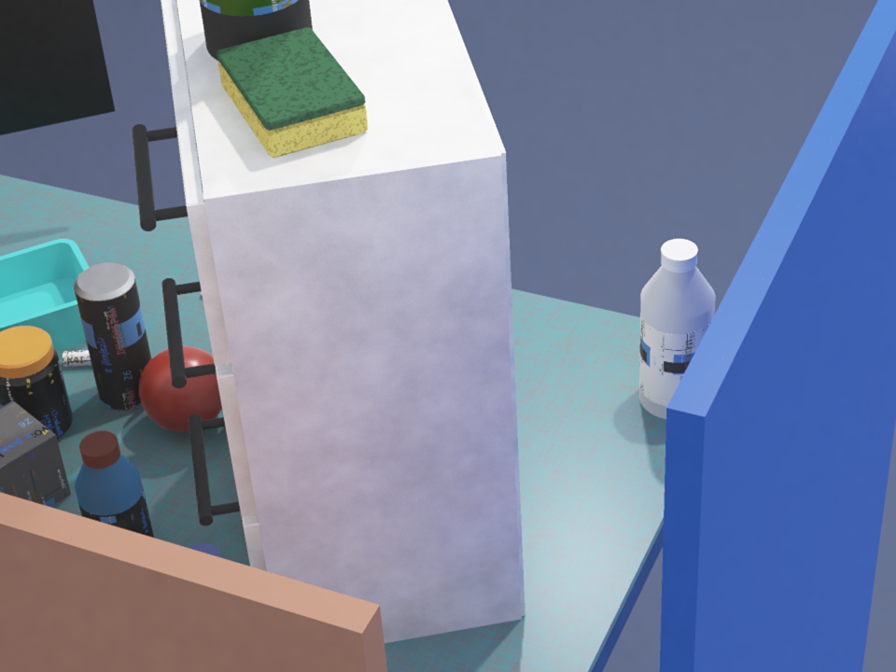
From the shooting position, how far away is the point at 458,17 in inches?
151.33

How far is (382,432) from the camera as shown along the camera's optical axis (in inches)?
50.05

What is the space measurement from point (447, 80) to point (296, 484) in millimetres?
305

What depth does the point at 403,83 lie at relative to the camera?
122.2 cm

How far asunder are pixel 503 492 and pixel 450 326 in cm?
16.5

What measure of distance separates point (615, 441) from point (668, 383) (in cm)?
6.8

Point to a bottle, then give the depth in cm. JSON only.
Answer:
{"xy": [672, 323], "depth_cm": 152.0}

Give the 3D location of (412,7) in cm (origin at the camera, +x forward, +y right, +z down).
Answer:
(130.4, -2.6, -23.7)

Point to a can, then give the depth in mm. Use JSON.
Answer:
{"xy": [113, 332], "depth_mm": 1576}

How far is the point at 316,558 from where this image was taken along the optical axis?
4.381 feet

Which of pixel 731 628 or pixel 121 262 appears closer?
pixel 731 628

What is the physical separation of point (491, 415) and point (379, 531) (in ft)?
0.423

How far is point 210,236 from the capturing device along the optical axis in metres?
1.144

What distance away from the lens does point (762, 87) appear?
3558 millimetres

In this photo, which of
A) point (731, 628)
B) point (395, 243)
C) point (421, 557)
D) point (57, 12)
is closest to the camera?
point (731, 628)

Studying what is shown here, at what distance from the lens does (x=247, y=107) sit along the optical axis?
3.852 ft

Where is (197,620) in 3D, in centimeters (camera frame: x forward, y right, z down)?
(93.5, -12.9, 14.7)

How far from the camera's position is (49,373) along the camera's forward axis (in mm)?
1567

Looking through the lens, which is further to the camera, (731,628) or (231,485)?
(231,485)
